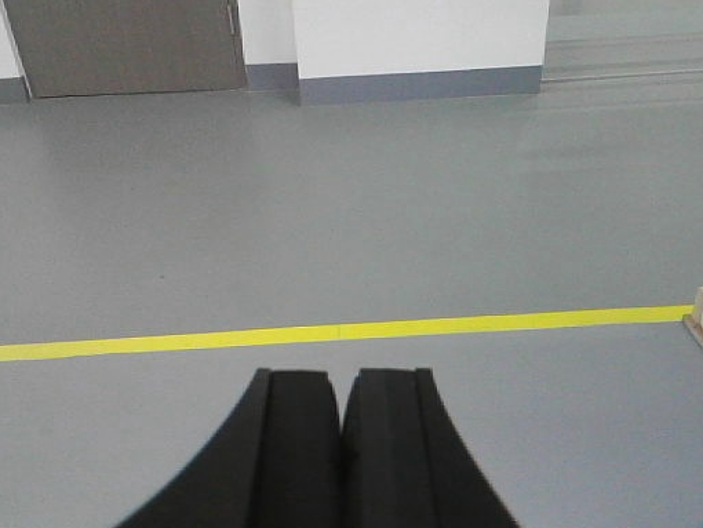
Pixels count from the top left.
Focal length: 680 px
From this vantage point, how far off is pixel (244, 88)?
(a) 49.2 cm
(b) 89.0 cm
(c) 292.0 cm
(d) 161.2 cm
c
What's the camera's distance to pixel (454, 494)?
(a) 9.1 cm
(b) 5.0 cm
a
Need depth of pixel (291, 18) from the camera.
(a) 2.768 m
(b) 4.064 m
a
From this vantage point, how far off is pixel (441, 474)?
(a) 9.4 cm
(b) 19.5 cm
a
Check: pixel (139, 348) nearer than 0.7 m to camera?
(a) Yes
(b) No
b
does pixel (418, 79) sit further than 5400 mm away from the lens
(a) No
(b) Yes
a
